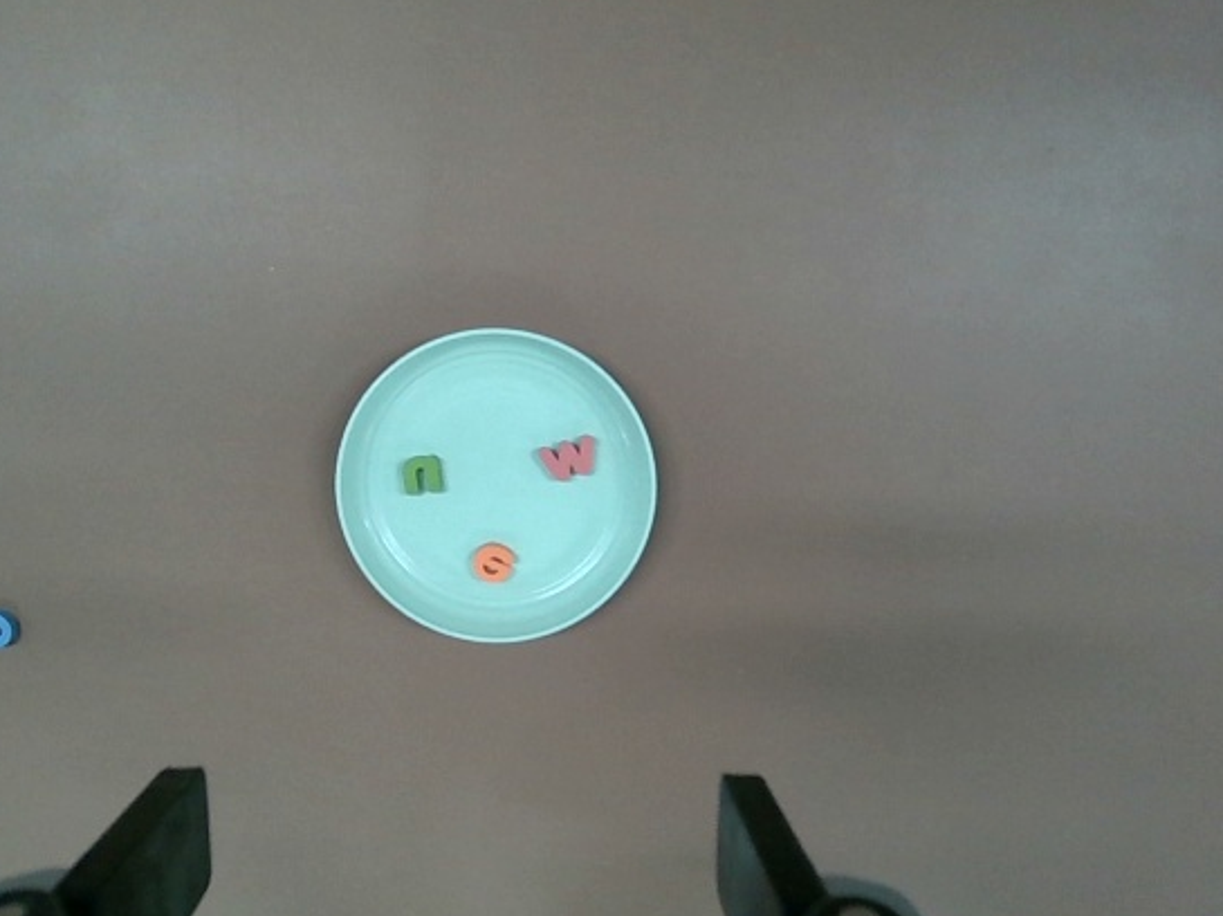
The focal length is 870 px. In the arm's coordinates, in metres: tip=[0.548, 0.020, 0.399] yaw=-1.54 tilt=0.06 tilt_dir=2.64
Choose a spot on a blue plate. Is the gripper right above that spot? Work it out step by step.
Blue plate: at (494, 483)
Going straight down, the gripper lands at: (522, 469)
Error right in the picture: about -0.018 m
Error up in the picture: about -0.008 m
Picture right, in the arm's axes = (cos(yaw), sin(yaw)) = (cos(-1.54), sin(-1.54)) = (0.031, -1.000)
Picture up, in the arm's axes = (-sin(yaw), cos(yaw)) = (1.000, 0.031)
Move = error right * picture right + error up * picture up = -0.018 * (0.031, -1.000) + (-0.008) * (1.000, 0.031) = (-0.009, 0.018) m
Target = tip + move = (0.548, 0.020) + (-0.009, 0.018) = (0.539, 0.038) m
Distance to move = sqrt((-0.009)^2 + 0.018^2) = 0.02012 m
Lined up (within 0.02 m)? 0.02012 >= 0.02, so no
